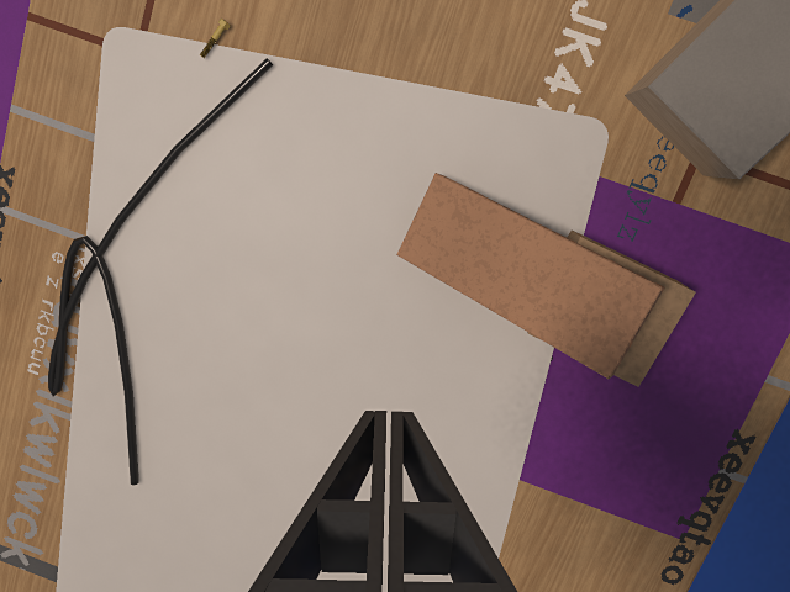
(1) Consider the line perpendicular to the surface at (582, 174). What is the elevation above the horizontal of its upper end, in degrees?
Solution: 90°.
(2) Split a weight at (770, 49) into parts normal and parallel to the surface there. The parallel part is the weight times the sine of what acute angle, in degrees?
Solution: 0°.
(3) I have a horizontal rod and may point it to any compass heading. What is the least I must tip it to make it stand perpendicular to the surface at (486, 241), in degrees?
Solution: 67°.
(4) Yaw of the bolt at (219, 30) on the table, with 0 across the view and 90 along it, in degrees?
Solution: 50°.
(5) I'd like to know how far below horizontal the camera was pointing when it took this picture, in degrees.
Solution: 76°.
